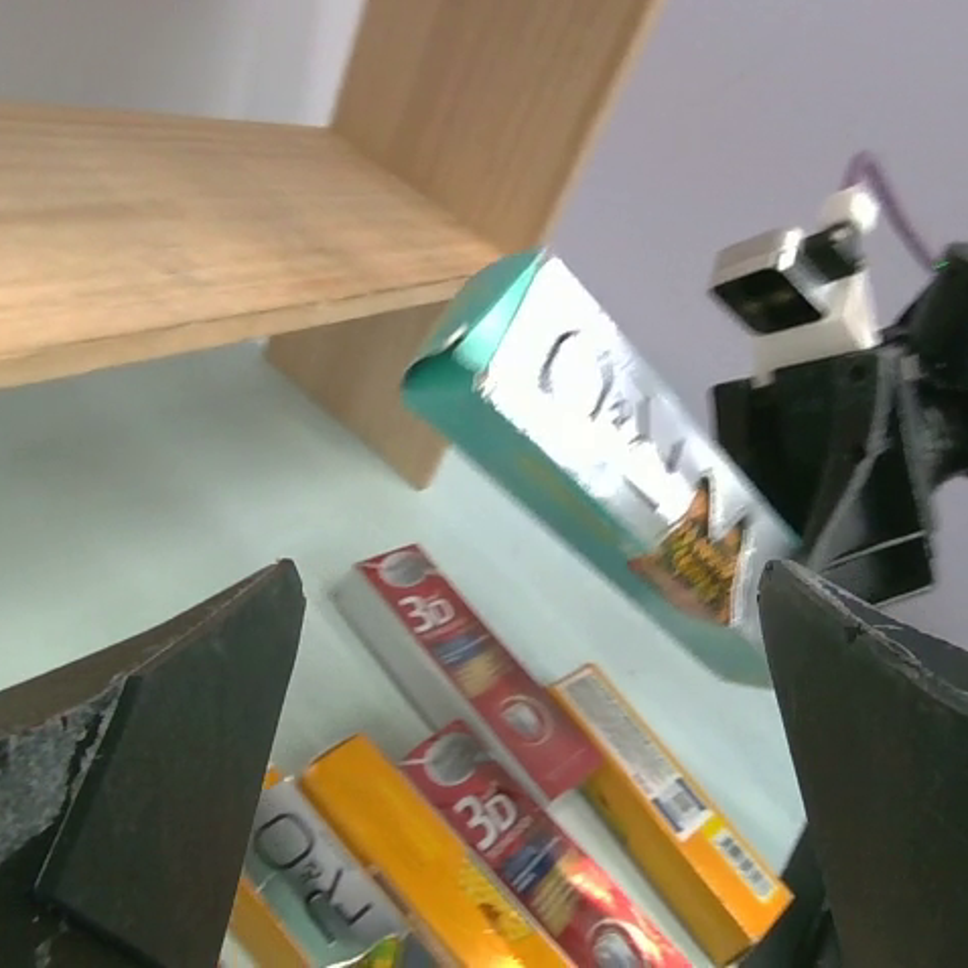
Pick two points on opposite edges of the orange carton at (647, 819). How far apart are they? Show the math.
True span ≈ 5.7 cm
Endpoints: (623, 841), (692, 781)
Span in the image = √((692 - 623)² + (841 - 781)²) = 91 px
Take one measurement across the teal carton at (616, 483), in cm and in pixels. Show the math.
True span ≈ 5.6 cm
Endpoints: (566, 541), (682, 408)
Span in the image = √((682 - 566)² + (541 - 408)²) = 176 px
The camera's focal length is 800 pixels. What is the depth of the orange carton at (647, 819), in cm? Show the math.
Depth = focal length × true span / span in the image = 800 × 5.7 / 91 = 50.1 cm
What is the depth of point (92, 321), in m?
0.305
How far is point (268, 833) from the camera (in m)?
0.363
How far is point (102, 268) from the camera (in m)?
0.332
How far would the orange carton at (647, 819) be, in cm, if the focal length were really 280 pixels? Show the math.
Depth = focal length × true span / span in the image = 280 × 5.7 / 91 = 17.5 cm
